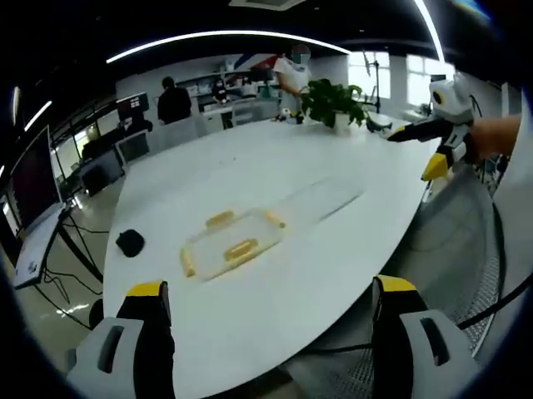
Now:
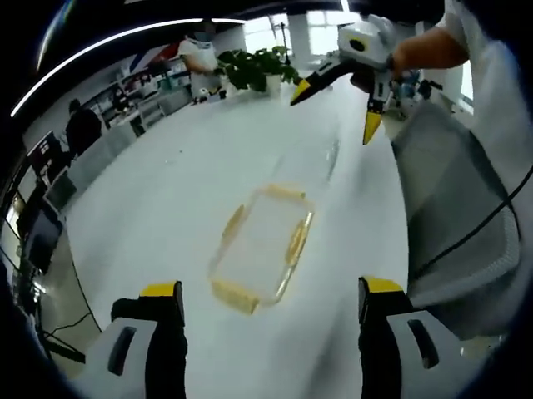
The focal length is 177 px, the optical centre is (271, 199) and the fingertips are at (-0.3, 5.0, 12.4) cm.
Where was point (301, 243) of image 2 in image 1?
[248, 256]
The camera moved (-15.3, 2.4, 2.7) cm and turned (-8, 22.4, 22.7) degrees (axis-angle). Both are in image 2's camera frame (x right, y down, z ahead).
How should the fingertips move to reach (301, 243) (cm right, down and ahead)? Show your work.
In image 1: (248, 256)
Lens distortion: small
With the camera's turn undone = (248, 256) rotated by (8, -22.4, -22.7) degrees = (197, 254)
Parallax in x = 197 - 301 = -104 px
Pixels from centre = 197 - 271 = -74 px
Depth = (focal length * move right - pixels from centre * move ahead) / parallax = (177 * (-15.3) - (-74) * 2.7) / (-104) = (-2708.1 - (-199.8)) / (-104) = -2508.3 / (-104) = 24.1 cm
Right of the camera ≈ 4.3 cm
Down from the camera ≈ 6.2 cm
From the fingertips = (right, down, depth) - fingertips = (4.3, 6.2, 24.1) - (-0.3, 5.0, 12.4) = (4.6, 1.2, 11.7) cm
If I closed now, would that point be between the fingertips? no
